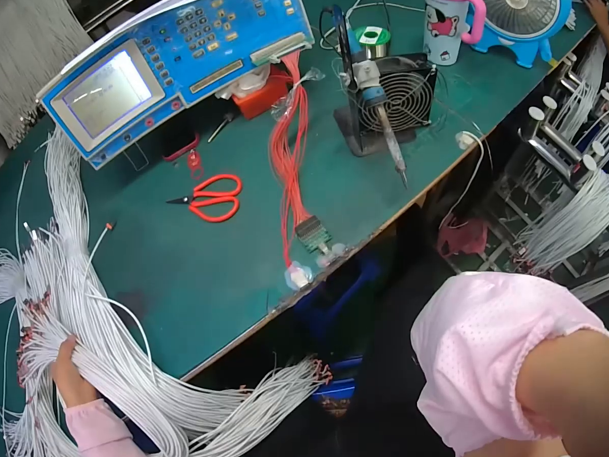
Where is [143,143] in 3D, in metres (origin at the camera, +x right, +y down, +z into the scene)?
(-0.306, -0.158, 0.520)

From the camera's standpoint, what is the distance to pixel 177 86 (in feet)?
1.332

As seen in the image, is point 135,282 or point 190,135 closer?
point 135,282

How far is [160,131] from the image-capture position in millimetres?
518

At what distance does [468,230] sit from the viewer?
105.9 centimetres

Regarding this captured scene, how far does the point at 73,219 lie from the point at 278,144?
0.410 metres

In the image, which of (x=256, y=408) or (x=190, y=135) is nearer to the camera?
(x=256, y=408)

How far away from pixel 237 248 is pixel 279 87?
0.268 meters

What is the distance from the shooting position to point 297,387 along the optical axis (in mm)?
526

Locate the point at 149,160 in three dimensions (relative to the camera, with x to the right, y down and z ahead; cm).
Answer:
(-29.1, -12.6, 52.5)

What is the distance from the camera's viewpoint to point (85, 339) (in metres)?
0.362

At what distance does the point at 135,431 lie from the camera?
0.318 meters

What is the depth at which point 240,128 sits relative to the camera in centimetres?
51.8

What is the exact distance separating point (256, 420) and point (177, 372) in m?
0.160

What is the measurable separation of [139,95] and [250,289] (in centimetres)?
33.0

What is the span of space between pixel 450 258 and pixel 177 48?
1158mm

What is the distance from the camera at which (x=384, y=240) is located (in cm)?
90.4

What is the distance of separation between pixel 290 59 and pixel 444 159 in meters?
0.272

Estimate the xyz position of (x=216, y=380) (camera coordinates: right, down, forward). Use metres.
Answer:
(-0.176, 0.300, 0.550)

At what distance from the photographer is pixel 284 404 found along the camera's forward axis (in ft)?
1.581
